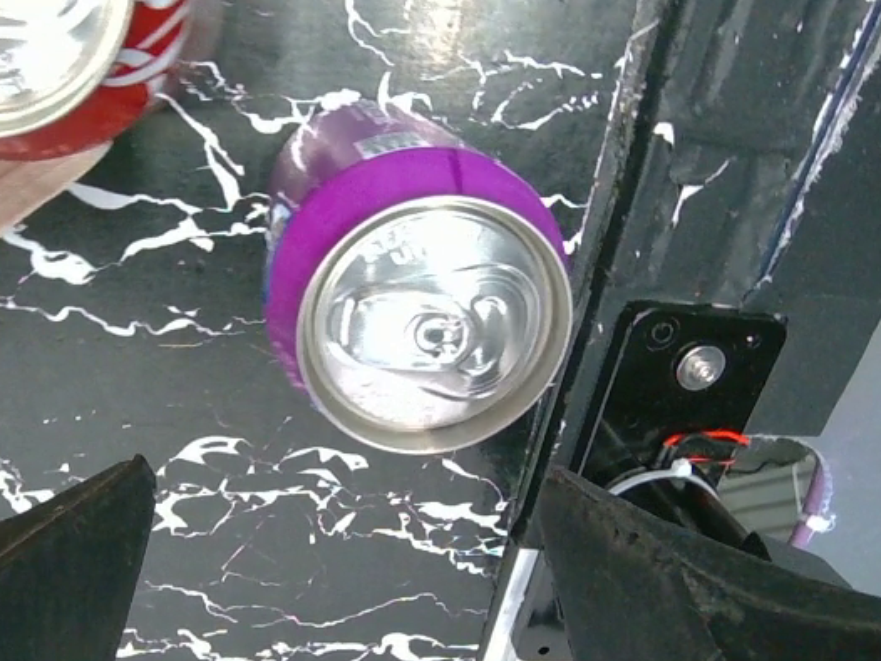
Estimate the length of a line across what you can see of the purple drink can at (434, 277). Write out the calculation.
Physical size ≈ 5.8 cm
Opposite edges: (265, 277), (566, 277)
Size in pixels = 566 − 265 = 301 px
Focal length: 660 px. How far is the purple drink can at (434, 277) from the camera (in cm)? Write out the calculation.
Depth = focal length × physical size / size in pixels = 660 × 5.8 / 301 = 12.7 cm
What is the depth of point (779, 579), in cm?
8.4
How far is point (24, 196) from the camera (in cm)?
20.2
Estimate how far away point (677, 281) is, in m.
0.256
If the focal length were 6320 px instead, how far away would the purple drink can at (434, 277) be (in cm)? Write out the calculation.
Depth = focal length × physical size / size in pixels = 6320 × 5.8 / 301 = 121.8 cm
